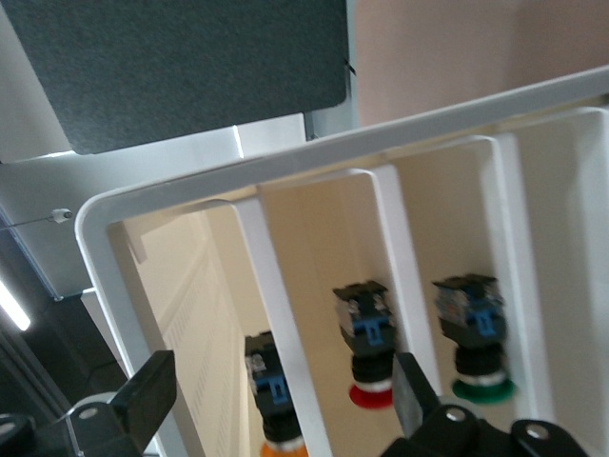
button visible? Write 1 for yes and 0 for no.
1
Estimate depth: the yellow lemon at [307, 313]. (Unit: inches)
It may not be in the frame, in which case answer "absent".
absent
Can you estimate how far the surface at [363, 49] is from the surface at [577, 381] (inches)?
19.6 inches
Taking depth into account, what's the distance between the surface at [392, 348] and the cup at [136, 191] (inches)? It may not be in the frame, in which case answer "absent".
absent
